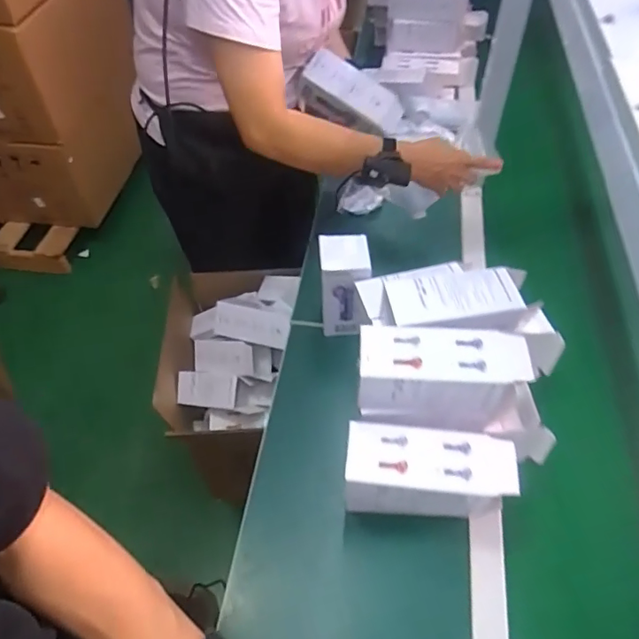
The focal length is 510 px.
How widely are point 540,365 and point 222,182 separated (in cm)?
69.2

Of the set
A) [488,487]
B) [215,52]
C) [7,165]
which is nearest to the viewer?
[488,487]

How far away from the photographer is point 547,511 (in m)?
0.746

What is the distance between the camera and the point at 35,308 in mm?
2095

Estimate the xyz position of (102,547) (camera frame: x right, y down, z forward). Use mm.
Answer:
(-164, 172, 385)

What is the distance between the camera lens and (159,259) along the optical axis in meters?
1.967

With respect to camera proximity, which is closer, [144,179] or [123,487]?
[123,487]

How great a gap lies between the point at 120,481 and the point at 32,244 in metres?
1.022

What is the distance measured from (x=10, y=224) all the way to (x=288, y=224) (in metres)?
1.456

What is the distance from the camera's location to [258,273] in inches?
48.07

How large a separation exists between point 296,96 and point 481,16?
729 mm

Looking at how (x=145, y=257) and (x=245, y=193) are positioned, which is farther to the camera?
(x=145, y=257)

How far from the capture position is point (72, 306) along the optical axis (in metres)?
2.115

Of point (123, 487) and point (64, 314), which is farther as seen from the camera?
point (64, 314)

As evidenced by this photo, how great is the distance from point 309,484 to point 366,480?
223 mm

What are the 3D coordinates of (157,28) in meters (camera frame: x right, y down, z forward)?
(-0.254, -0.455, 0.797)

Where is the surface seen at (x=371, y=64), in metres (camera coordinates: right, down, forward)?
(0.132, -0.653, 1.302)

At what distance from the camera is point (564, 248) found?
1111 mm

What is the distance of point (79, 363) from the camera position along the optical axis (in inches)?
87.44

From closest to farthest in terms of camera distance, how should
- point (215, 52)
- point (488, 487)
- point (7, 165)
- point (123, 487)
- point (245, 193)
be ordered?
point (488, 487) < point (215, 52) < point (245, 193) < point (123, 487) < point (7, 165)

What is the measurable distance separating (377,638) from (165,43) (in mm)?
921

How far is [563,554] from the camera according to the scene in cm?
71.6

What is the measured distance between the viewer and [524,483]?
2.557ft
